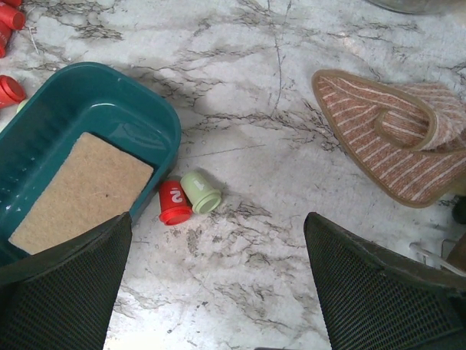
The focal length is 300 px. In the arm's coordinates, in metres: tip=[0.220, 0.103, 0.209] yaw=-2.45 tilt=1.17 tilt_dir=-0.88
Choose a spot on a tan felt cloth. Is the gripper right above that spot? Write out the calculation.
Tan felt cloth: at (99, 182)
Going straight down, the gripper lands at: (219, 252)
Gap right in the image ≈ -0.138 m
Gap up in the image ≈ 0.079 m
Image right, in the arm's axes = (cos(yaw), sin(yaw)) = (cos(-2.45), sin(-2.45)) = (-0.770, -0.638)
Image up, in the arm's axes = (-sin(yaw), cos(yaw)) = (0.638, -0.770)
Move = gap right * image right + gap up * image up = -0.138 * (-0.770, -0.638) + 0.079 * (0.638, -0.770) = (0.157, 0.027) m
New position = tip + move = (0.220, 0.103) + (0.157, 0.027) = (0.377, 0.130) m
Distance to move = sqrt(0.157^2 + 0.027^2) = 0.159 m
Lined up (within 0.02 m)? 0.159 >= 0.02, so no
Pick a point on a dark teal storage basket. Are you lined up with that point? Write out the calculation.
Dark teal storage basket: at (90, 97)
Going straight down, the gripper lands at: (219, 252)
Gap right in the image ≈ -0.157 m
Gap up in the image ≈ 0.185 m
Image right, in the arm's axes = (cos(yaw), sin(yaw)) = (cos(-2.45), sin(-2.45)) = (-0.770, -0.638)
Image up, in the arm's axes = (-sin(yaw), cos(yaw)) = (0.638, -0.770)
Move = gap right * image right + gap up * image up = -0.157 * (-0.770, -0.638) + 0.185 * (0.638, -0.770) = (0.239, -0.042) m
New position = tip + move = (0.220, 0.103) + (0.239, -0.042) = (0.459, 0.061) m
Distance to move = sqrt(0.239^2 + (-0.042)^2) = 0.243 m
Lined up (within 0.02 m)? 0.243 >= 0.02, so no
